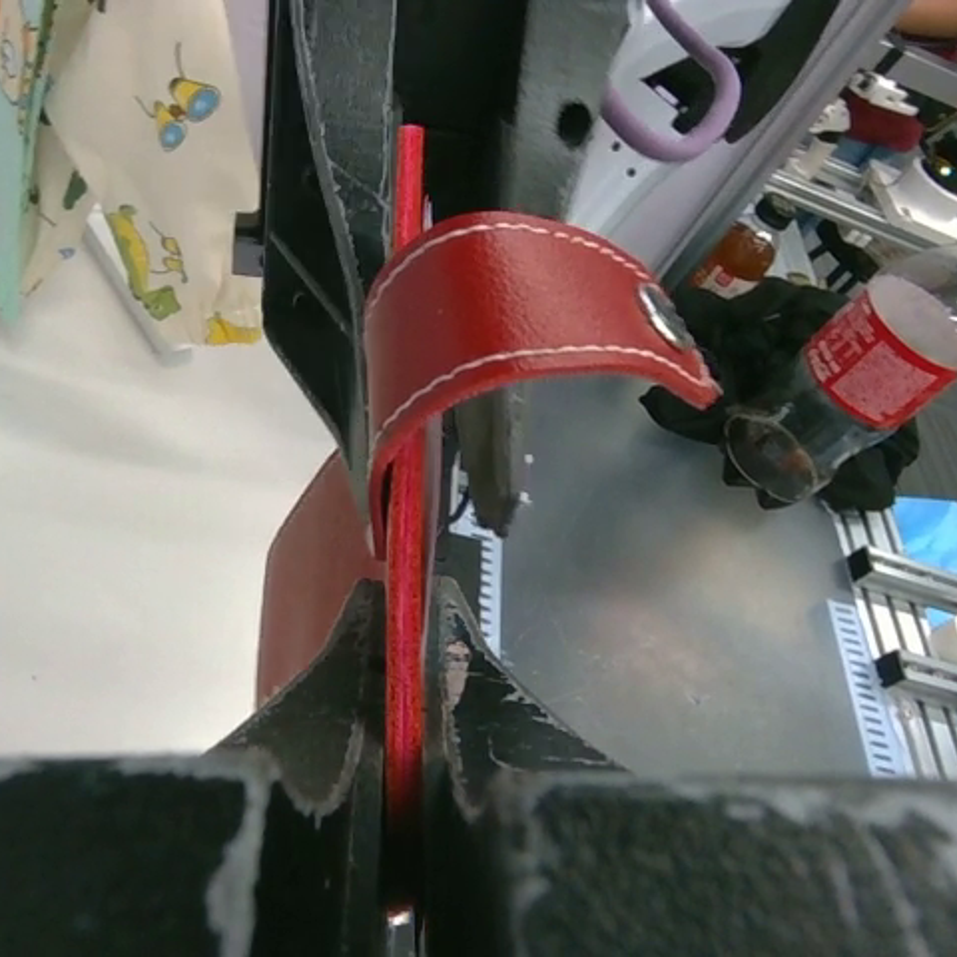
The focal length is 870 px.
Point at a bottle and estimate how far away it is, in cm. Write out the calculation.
Location: (912, 333)
Edge pixels: (856, 298), (935, 396)
Size in the image = sqrt((935 - 856)^2 + (396 - 298)^2) = 126 px
Actual size: about 10.1 cm
Distance = focal length * actual size / size in the image = 870 * 10.1 / 126 = 69.7 cm
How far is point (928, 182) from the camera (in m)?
1.315
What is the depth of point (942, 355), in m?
0.678
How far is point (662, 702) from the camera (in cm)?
67.0
